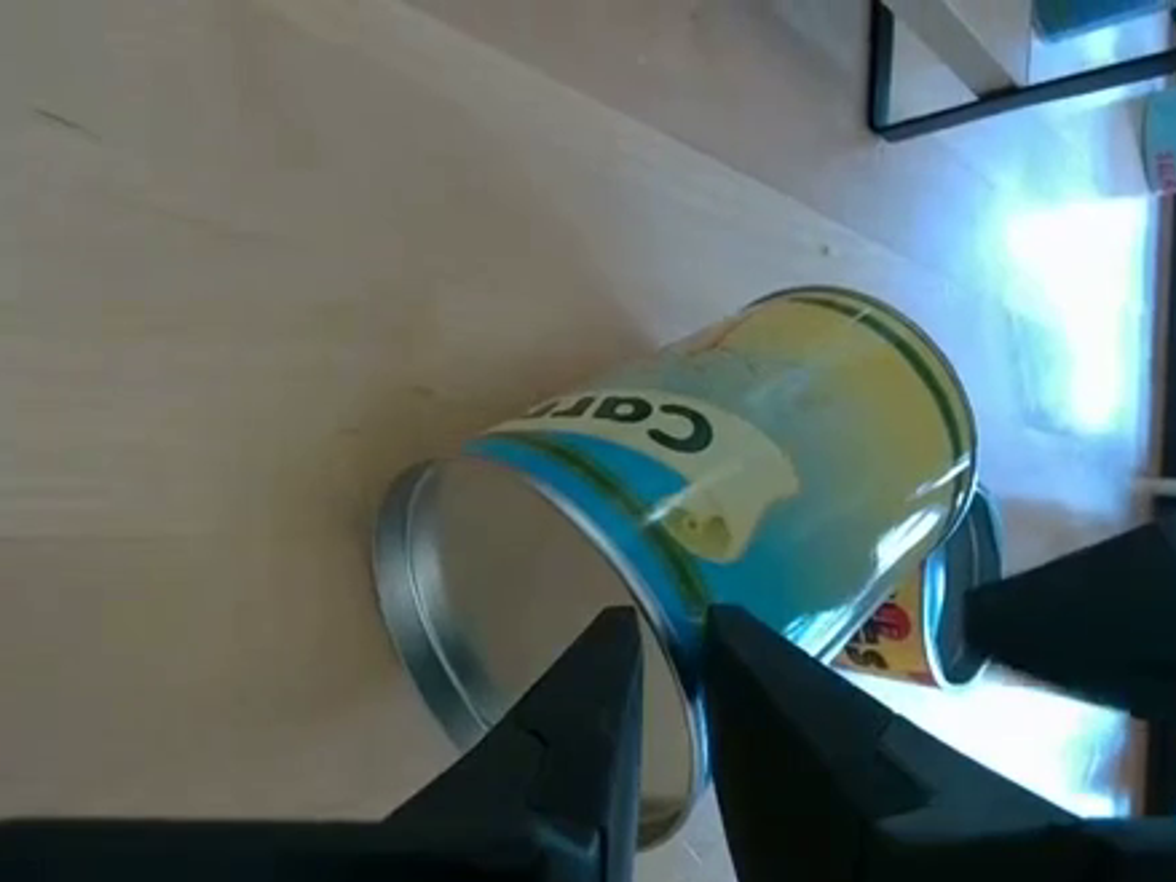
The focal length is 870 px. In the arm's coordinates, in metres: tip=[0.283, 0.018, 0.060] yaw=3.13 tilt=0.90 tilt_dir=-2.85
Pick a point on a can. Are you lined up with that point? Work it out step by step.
Can: at (743, 478)
Where the gripper would land if lowered vertically: (348, 574)
Gap right in the image ≈ 0.023 m
Gap up in the image ≈ 0.018 m
Image right, in the arm's axes = (cos(yaw), sin(yaw)) = (cos(3.13), sin(3.13)) = (-1.000, 0.012)
Image up, in the arm's axes = (-sin(yaw), cos(yaw)) = (-0.012, -1.000)
Move = gap right · image right + gap up · image up = 0.023 · (-1.000, 0.012) + 0.018 · (-0.012, -1.000) = (-0.023, -0.018) m
New position = tip + move = (0.283, 0.018) + (-0.023, -0.018) = (0.260, 0.000) m
Distance to move = √((-0.023)² + (-0.018)²) = 0.029 m
Lined up (within 0.02 m)? 0.029 ≥ 0.02, so no
